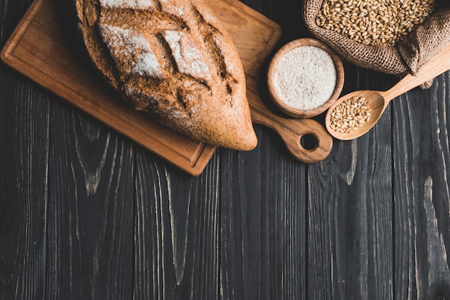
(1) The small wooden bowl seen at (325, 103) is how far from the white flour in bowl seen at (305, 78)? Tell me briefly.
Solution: Roughly 0.035m.
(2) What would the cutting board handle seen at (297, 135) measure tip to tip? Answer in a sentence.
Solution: It's 0.096m long.
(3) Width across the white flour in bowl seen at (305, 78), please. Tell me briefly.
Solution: Around 0.068m across.
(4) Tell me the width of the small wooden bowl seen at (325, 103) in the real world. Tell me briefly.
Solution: Around 0.085m, I'd say.
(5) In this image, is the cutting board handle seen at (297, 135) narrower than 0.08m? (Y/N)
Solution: Y
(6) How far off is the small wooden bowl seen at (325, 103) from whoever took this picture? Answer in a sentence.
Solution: That's 0.772m.
